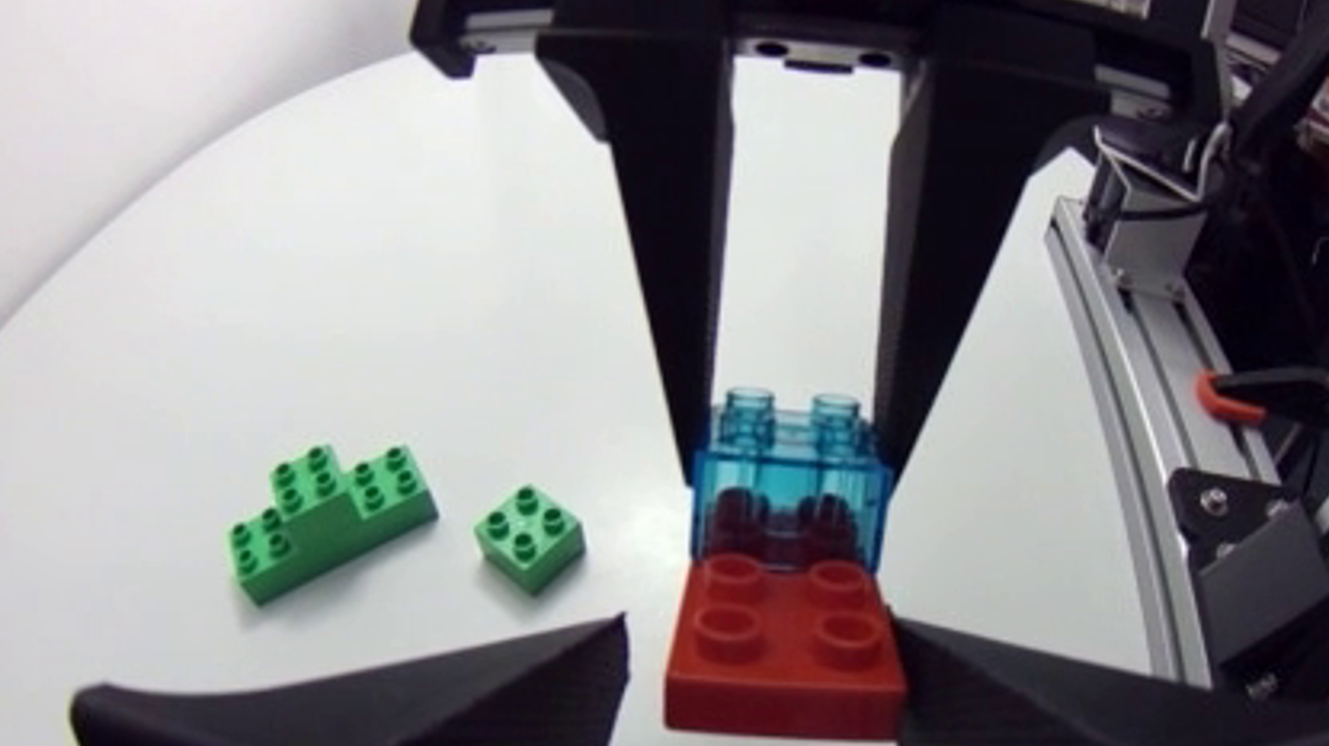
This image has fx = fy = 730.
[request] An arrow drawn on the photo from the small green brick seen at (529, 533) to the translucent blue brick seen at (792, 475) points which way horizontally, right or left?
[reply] Right.
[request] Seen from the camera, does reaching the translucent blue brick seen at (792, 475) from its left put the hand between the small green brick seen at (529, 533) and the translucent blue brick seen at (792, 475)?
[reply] Yes.
